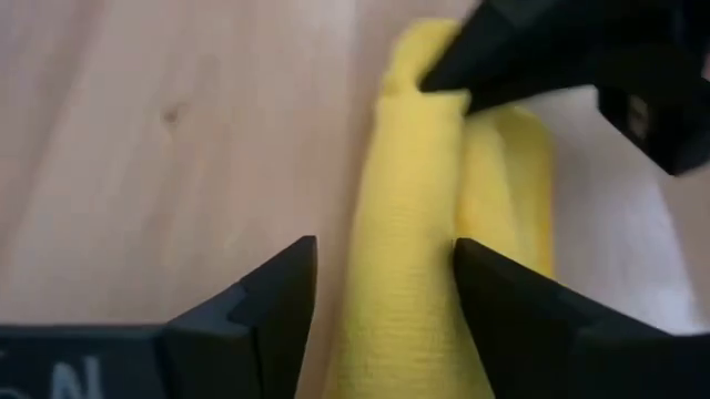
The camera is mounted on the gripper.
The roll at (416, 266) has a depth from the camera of 10.4 cm.
